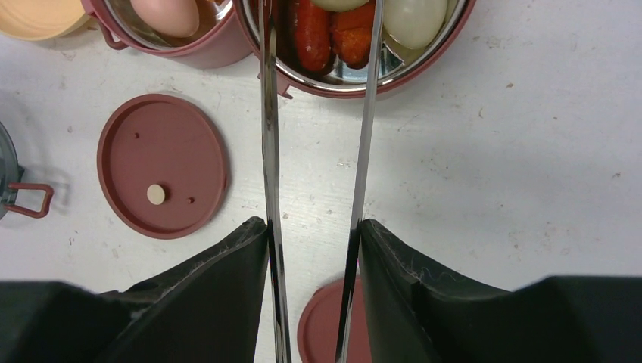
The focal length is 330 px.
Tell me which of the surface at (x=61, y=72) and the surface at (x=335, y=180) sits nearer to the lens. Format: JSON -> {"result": "surface at (x=335, y=180)"}
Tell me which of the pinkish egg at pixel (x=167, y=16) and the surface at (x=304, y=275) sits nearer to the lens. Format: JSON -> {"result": "pinkish egg at pixel (x=167, y=16)"}
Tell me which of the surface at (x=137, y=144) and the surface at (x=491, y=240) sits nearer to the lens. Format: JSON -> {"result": "surface at (x=491, y=240)"}
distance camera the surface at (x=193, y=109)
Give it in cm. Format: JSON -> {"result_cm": 31.0}
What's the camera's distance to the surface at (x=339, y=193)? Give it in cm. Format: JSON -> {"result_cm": 30.2}
